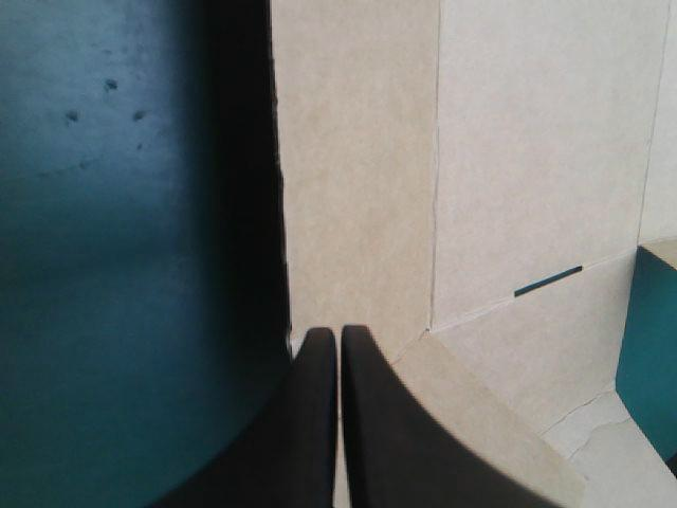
* **TCP correction for the box located at (529, 160):** Right: 9.6 centimeters, then up: 1.1 centimeters.
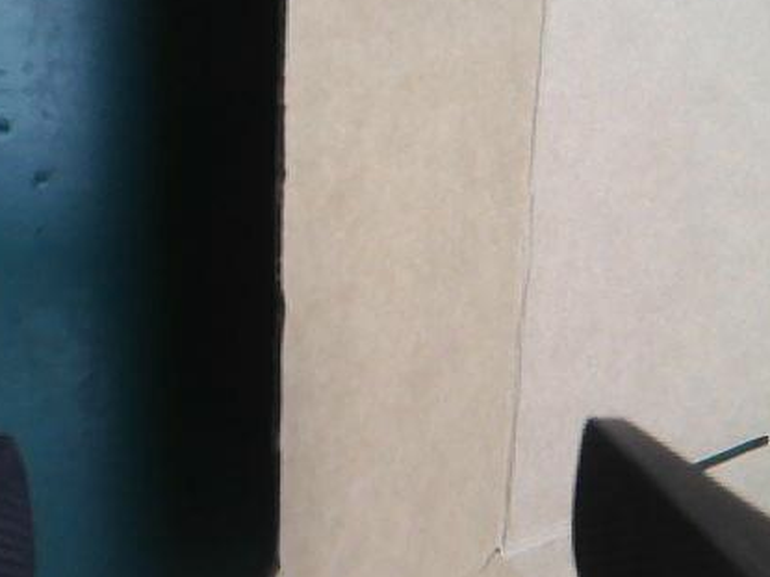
* **TCP correction for the box located at (672, 134):** Right: 9.9 centimeters, then up: 1.5 centimeters.
